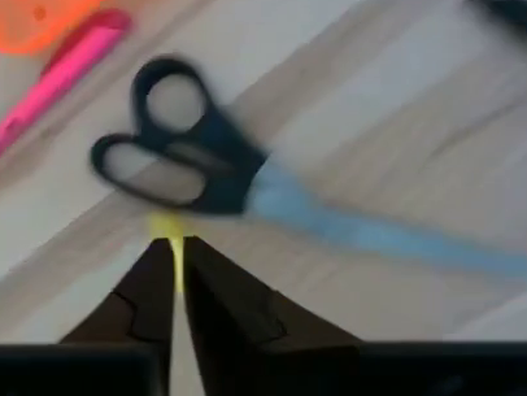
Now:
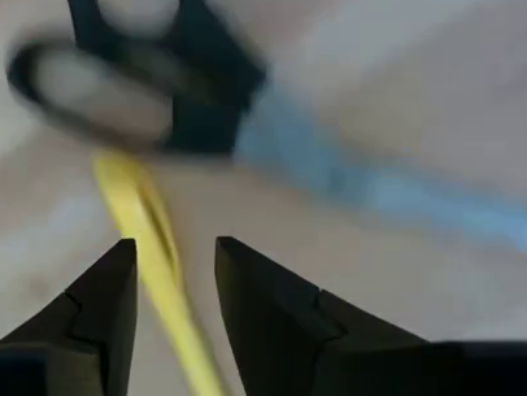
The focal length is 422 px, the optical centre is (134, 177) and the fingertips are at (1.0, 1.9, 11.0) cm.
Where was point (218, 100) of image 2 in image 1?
[234, 175]
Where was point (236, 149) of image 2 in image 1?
[249, 209]
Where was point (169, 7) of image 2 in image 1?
[199, 114]
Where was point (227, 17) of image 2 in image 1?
[237, 119]
